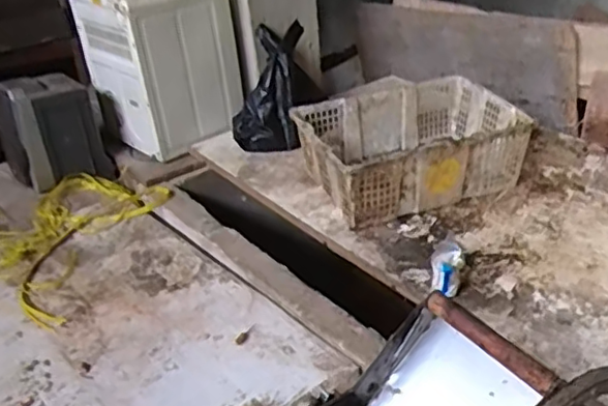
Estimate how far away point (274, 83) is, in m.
1.628
